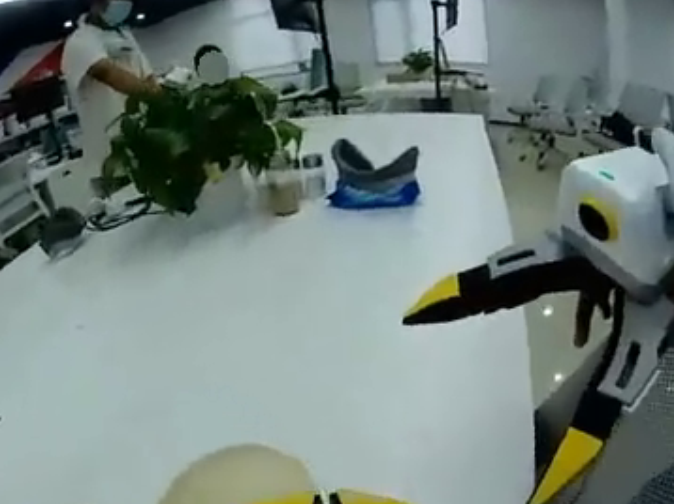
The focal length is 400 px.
camera range to the spot at (240,130) (m) ... 0.703
sensor-to-spot at (215,337) distance (m) ... 0.464
the spot at (215,337) distance from the spot at (240,130) (m) ... 0.411
distance camera to the spot at (407,2) (m) ... 4.799
